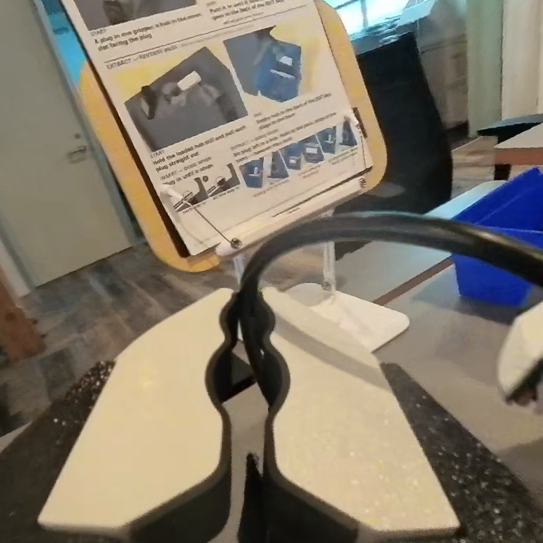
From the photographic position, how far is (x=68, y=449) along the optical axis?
6.9 centimetres

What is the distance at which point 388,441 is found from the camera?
2.97 inches

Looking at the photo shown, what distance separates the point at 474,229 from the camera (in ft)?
0.252

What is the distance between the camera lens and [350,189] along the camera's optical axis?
1.766 feet

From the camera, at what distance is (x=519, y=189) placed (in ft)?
2.025

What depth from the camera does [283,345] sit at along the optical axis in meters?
0.100

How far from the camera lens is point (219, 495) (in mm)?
68

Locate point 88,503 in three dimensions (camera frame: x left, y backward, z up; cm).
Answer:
(2.8, -6.0, -3.6)

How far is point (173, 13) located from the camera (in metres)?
0.469

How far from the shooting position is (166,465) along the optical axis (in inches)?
2.66
